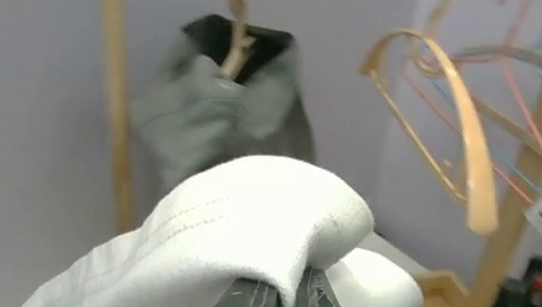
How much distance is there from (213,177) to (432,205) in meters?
0.983

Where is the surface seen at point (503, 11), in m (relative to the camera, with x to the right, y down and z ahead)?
(0.345, -0.210, 0.860)

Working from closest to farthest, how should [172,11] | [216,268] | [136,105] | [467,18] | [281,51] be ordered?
[216,268] → [136,105] → [281,51] → [172,11] → [467,18]

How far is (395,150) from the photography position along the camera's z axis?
113.3cm

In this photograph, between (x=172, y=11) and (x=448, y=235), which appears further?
(x=448, y=235)

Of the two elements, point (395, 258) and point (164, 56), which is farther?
point (395, 258)

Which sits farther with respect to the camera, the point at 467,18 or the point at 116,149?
the point at 467,18

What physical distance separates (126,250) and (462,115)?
1.367 ft

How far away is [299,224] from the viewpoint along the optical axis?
0.426ft

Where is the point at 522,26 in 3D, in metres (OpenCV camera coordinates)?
(0.362, -0.183, 0.832)

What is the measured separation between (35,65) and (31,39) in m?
0.028

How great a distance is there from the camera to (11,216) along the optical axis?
0.721 meters

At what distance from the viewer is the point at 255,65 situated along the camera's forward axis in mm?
599

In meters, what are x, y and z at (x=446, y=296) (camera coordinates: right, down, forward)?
(0.306, 0.250, 0.977)

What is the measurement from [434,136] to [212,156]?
66.5cm

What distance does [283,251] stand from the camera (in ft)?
0.408

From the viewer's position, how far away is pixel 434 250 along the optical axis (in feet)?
3.575

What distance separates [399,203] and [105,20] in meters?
0.768

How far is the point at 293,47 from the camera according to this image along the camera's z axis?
1.978 ft

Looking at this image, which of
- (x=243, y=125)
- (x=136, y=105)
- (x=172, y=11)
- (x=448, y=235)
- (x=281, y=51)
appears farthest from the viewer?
(x=448, y=235)

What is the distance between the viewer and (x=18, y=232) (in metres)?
0.736

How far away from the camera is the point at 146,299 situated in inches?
5.69
